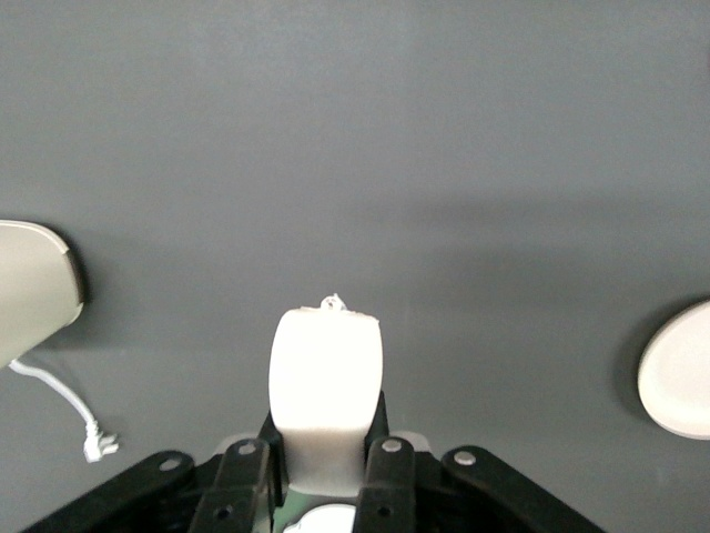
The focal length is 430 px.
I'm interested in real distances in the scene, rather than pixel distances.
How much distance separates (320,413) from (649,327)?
0.534 m

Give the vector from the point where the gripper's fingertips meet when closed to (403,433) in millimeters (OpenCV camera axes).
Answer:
(72, 161, 425)

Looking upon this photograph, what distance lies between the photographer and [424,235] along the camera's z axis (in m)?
0.490

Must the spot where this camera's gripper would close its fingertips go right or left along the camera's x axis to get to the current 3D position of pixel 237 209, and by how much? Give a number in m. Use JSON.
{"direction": "left", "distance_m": 0.127}

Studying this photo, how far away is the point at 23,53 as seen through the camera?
443mm

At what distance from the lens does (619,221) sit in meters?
0.471

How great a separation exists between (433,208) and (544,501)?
40.4 centimetres

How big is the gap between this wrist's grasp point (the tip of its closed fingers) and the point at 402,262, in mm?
353

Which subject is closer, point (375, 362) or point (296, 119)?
point (375, 362)

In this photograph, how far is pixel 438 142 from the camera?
0.452 m

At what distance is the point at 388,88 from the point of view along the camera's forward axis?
17.11 inches

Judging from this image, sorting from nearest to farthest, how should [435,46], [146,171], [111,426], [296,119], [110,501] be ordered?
[110,501]
[435,46]
[296,119]
[146,171]
[111,426]

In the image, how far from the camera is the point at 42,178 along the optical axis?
19.34 inches

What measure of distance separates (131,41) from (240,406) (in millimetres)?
458

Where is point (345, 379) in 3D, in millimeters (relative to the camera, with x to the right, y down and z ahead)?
(-4, 32, 129)

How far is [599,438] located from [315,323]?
59.8 cm

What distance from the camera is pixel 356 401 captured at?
12.7cm

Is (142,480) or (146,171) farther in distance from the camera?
(146,171)

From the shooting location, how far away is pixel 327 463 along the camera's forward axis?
0.433 feet

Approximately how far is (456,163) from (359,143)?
10.5 centimetres

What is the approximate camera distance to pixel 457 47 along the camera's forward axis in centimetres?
41.7

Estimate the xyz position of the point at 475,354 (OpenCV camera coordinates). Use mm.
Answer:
(148, 106, 544)

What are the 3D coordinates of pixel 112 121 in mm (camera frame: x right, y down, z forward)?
(-267, -162, 463)

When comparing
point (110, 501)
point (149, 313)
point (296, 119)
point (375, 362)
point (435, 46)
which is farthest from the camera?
point (149, 313)

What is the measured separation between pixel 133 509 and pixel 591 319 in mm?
536

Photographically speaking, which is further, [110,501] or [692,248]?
[692,248]

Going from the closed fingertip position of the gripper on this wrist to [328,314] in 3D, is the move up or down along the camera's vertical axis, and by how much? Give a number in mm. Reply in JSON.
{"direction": "up", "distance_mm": 48}
